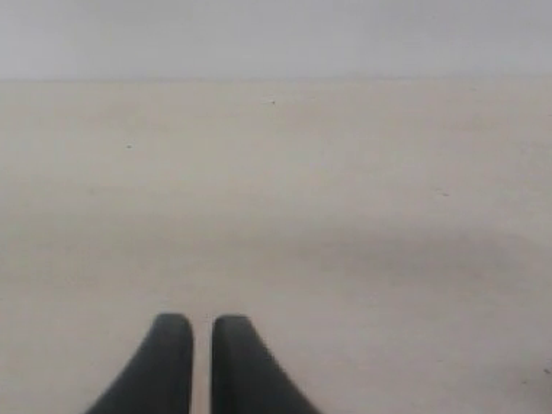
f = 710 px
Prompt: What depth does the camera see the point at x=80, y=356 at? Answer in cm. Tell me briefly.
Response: The point at x=80, y=356 is at a depth of 36.6 centimeters.

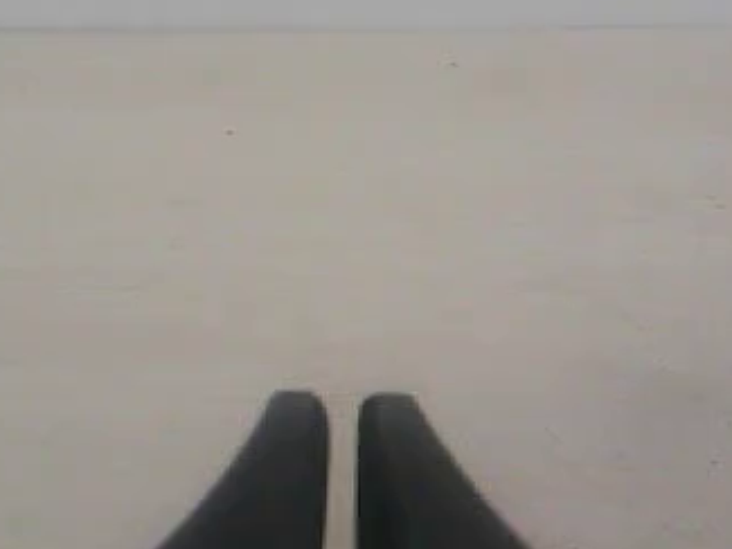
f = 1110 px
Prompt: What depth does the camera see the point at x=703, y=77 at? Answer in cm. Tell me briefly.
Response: The point at x=703, y=77 is at a depth of 60.2 centimeters.

